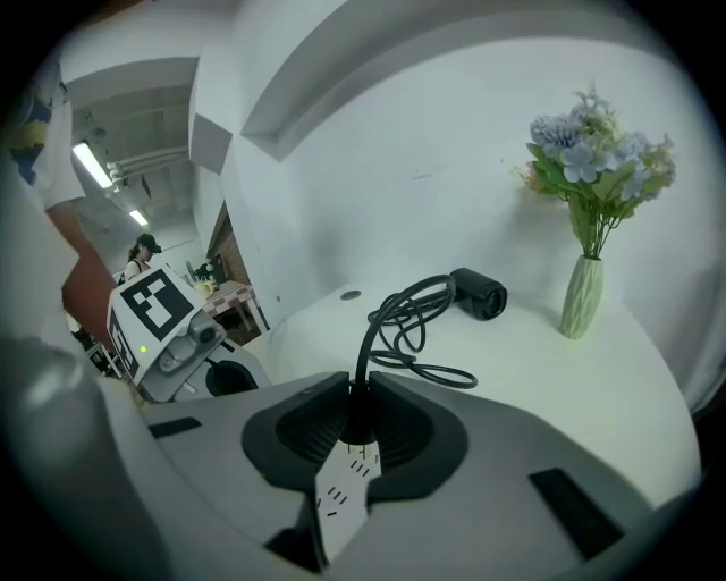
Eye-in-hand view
farther of point (435, 346) and point (224, 277):
Point (224, 277).
farther from lens, point (313, 212) or point (430, 322):
Point (313, 212).
point (430, 322) ↔ point (224, 277) distance:
329.4 cm.
point (225, 309) depth from viewpoint:
103.8 cm.
measured depth of point (234, 229):
82.6 cm.
point (266, 303) depth value:
86.6 cm.
